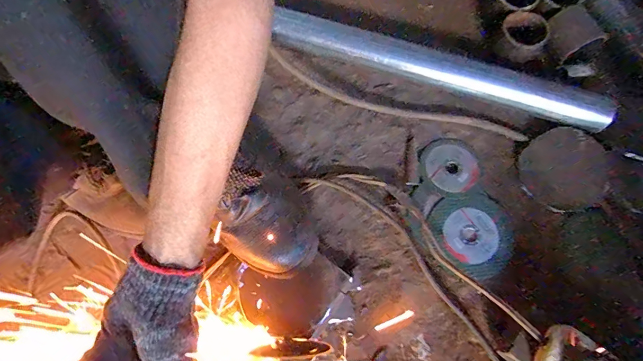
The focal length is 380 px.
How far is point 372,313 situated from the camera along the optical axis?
0.453 metres

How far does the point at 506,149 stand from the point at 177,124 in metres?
0.430

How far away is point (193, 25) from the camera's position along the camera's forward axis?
0.241 meters

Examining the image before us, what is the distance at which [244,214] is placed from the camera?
415 mm

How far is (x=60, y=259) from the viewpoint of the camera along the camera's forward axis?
0.480m

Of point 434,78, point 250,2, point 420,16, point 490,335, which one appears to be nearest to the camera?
point 250,2

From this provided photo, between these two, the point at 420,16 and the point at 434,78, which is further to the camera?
the point at 420,16

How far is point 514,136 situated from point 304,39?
0.311 metres

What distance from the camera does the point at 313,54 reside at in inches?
21.02

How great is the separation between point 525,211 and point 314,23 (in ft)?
1.217

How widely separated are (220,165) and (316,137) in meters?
0.262

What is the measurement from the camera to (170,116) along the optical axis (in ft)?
0.854

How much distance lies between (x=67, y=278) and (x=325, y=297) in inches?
12.72

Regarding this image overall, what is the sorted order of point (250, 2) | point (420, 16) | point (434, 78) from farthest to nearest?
point (420, 16), point (434, 78), point (250, 2)

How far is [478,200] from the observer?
49.4 cm

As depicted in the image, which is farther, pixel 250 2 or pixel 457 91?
pixel 457 91

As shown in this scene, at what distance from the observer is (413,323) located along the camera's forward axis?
0.451 m

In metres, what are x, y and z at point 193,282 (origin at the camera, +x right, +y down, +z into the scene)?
(-0.095, 0.076, 0.285)

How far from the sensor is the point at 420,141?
51.7 cm

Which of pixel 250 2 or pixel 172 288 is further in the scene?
pixel 172 288

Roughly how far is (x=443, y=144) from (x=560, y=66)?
0.667 ft

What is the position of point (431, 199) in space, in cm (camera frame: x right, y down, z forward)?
(14.0, 2.5, 48.7)

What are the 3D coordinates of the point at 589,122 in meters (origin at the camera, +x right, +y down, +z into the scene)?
(0.344, -0.074, 0.493)
